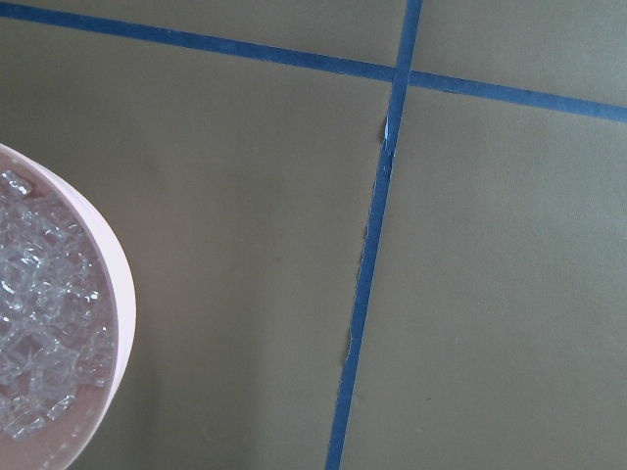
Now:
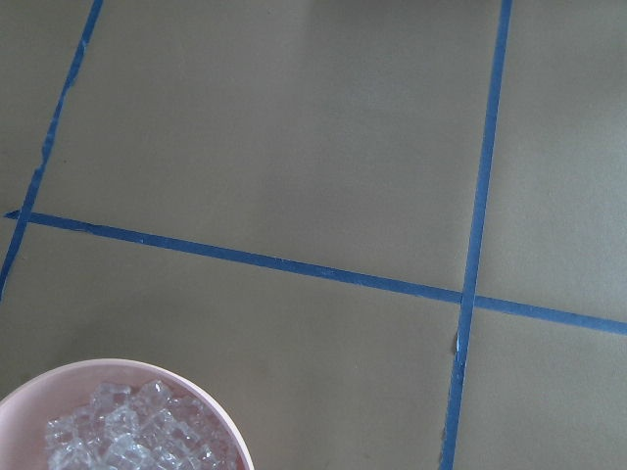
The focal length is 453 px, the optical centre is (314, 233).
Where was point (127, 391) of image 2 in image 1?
out of view
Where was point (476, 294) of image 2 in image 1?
[412, 69]
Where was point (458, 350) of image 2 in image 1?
[386, 137]
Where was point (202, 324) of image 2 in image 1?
[73, 115]
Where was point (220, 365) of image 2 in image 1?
[101, 163]
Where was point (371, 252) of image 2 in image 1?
[282, 18]
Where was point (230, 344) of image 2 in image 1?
[110, 137]
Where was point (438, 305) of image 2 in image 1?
[364, 85]
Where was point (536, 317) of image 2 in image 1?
[482, 96]
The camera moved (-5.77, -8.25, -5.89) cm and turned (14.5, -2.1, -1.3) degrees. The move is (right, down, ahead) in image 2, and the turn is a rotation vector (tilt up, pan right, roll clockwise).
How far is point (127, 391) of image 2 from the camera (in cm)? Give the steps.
In image 1: out of view, so can't triangulate
Depth ≈ 34.3 cm
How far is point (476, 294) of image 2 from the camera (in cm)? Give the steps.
In image 1: (412, 69)
Lens distortion: small
Corrected for the turn = (412, 69) rotated by (-14.5, 2.1, 1.3) degrees = (426, 192)
Parallax in y = 192 − 294 = -102 px
Pixels from centre = 192 − 233 = -41 px
Depth = (focal length × move down − pixels from centre × move ahead) / parallax = (453 × (-8.25) − (-41) × (-5.89)) / (-102) = (-3737.25 − 241.49) / (-102) = -3978.74 / (-102) = 39.0 cm
